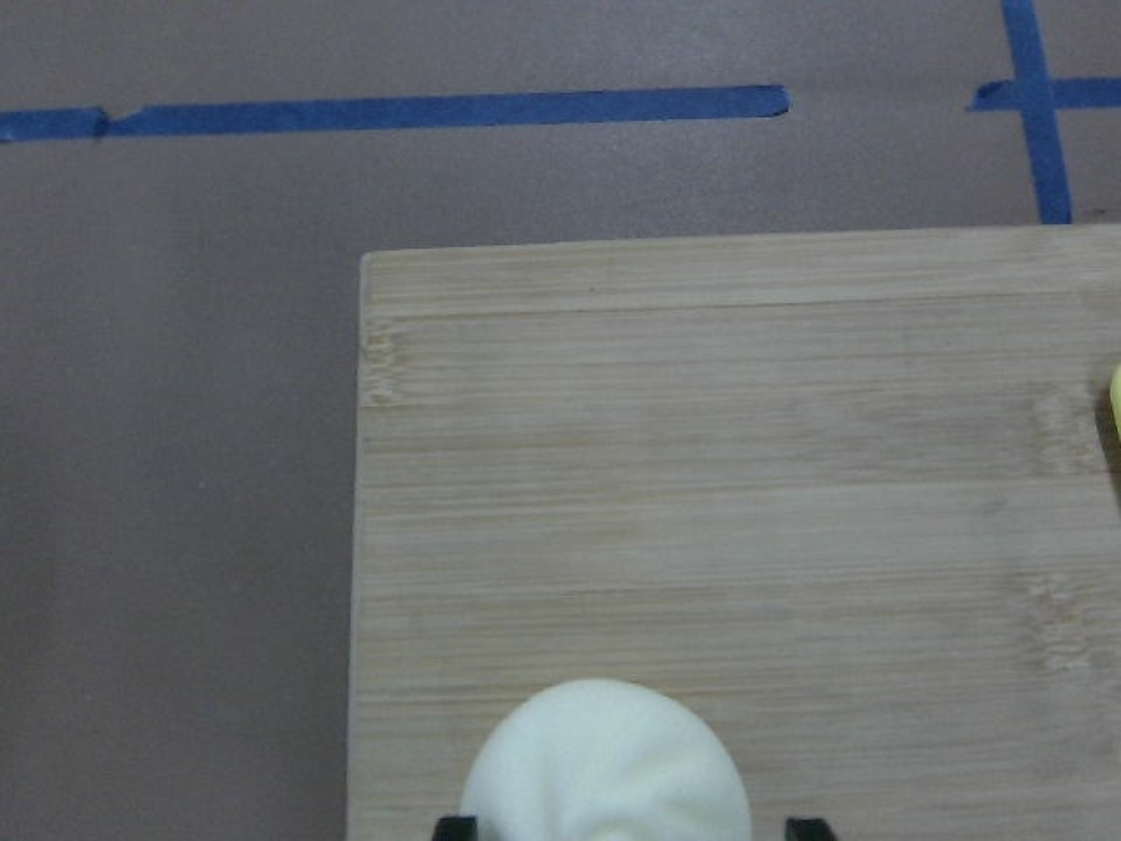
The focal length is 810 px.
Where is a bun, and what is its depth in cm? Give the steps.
Location: (606, 761)
Edges: (475, 760), (733, 760)
Apparent size = 733 − 475 = 258 px
Actual size ≈ 5.3 cm
Depth = focal length × actual size / apparent size = 810 × 5.3 / 258 = 16.6 cm
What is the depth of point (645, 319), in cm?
19.8
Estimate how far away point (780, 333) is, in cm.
19.7
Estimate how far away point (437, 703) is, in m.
0.179
